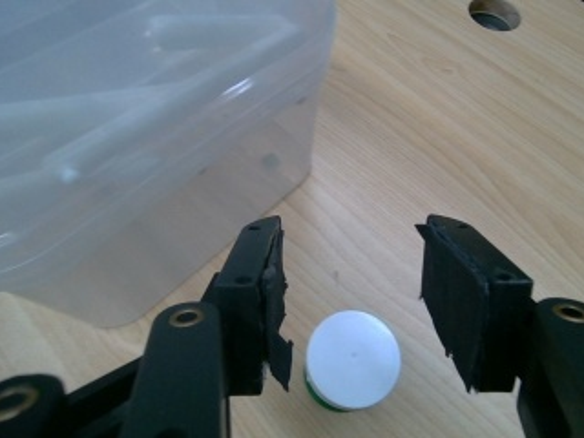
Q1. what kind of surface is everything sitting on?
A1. a light wood-grain tabletop

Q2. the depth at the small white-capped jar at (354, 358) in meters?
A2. 0.163 metres

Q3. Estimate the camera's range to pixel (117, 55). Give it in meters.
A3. 0.321 metres

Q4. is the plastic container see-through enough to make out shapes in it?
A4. yes, it is

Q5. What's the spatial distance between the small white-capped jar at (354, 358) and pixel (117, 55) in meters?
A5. 0.293 metres

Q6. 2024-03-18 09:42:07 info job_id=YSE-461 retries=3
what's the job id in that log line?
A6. the job id is YSE-461.

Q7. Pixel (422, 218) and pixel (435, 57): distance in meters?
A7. 0.157 metres

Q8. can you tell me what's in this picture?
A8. a black two-fingered gripper is positioned around a small round item with a white top, next to a translucent plastic container on a light wooden surface.

